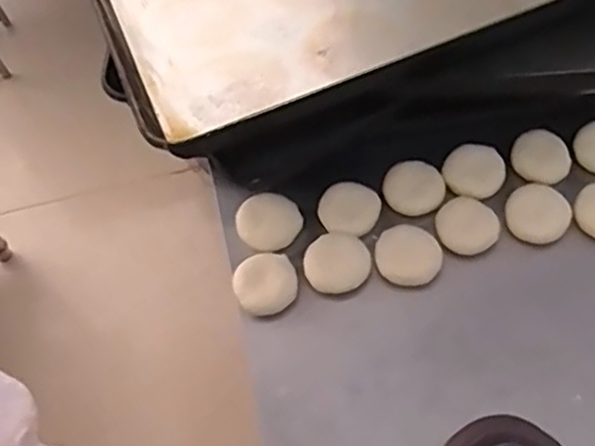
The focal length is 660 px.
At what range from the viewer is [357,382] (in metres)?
0.65

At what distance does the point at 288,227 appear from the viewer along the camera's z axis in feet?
2.38

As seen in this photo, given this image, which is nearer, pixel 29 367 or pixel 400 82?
pixel 400 82

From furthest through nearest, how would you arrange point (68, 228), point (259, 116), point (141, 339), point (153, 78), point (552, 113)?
point (141, 339) → point (68, 228) → point (552, 113) → point (153, 78) → point (259, 116)

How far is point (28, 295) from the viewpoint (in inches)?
71.67

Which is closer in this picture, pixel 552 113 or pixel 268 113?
pixel 268 113

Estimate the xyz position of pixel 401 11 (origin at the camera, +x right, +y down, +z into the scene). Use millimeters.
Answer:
(108, -221, 683)

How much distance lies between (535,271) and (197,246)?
4.378ft

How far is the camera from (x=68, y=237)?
1.77 meters

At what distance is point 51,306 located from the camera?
6.108ft

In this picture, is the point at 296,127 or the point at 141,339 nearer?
the point at 296,127

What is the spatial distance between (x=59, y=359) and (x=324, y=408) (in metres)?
1.48

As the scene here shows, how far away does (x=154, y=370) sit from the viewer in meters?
2.04

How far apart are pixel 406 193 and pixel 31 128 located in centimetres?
139.0

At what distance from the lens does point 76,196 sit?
170.5 cm

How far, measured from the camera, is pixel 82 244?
1.80 m

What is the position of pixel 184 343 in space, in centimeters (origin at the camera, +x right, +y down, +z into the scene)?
(-34.5, 36.8, 201.6)

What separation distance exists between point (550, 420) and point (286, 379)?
256mm

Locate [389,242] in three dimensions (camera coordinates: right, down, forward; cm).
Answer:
(9.9, 2.1, 70.5)

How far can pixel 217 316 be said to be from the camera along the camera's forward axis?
201.4 cm

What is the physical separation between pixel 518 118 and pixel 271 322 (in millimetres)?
389

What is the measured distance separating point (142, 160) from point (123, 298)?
1.467 ft

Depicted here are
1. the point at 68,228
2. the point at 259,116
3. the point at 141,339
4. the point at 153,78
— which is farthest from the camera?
the point at 141,339
